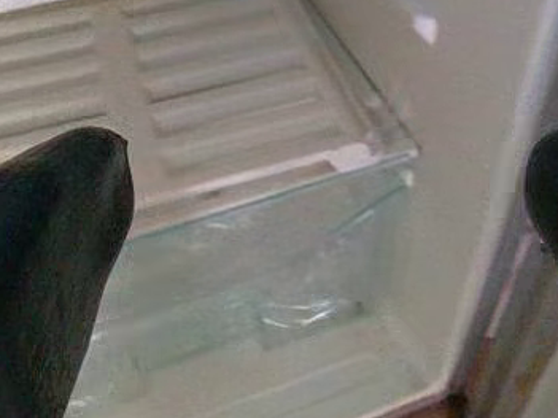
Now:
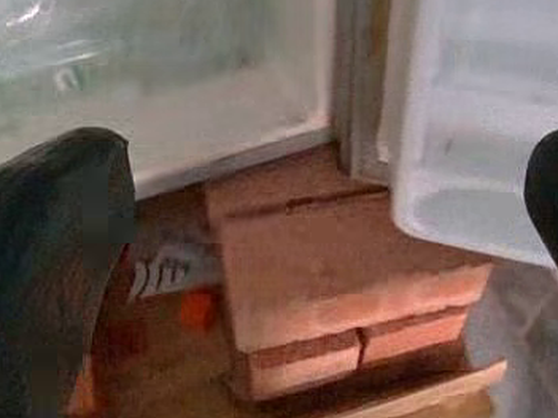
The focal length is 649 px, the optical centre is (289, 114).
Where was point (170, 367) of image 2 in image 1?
out of view
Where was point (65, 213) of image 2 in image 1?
on the gripper
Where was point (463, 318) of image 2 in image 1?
out of view
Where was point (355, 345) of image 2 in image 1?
out of view
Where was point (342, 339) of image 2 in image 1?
out of view
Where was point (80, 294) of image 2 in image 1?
on the gripper
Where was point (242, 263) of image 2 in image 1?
out of view
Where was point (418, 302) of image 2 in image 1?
out of view
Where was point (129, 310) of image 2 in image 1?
out of view
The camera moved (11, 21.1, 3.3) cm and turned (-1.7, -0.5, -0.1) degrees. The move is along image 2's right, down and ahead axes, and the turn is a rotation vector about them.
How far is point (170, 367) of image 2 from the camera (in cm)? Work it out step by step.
Match in image 1: out of view, so can't triangulate
Depth ≈ 60.9 cm
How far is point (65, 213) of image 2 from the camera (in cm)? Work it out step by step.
Match in image 1: it moves with the camera, so can't triangulate
Depth ≈ 7.5 cm
